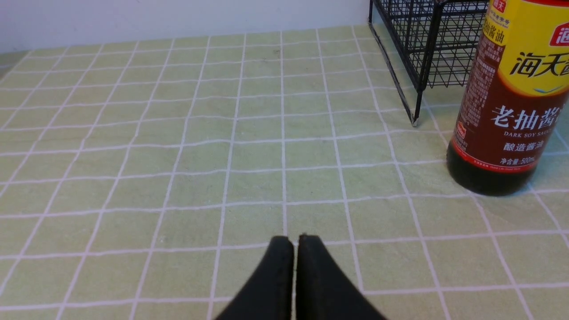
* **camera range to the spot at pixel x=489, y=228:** 285 mm
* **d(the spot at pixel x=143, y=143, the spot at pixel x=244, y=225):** 137 mm
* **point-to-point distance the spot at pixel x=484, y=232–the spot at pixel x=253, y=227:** 163 mm
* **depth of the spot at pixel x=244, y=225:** 291 mm
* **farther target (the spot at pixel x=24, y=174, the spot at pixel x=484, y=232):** the spot at pixel x=24, y=174
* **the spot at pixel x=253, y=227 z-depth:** 290 mm
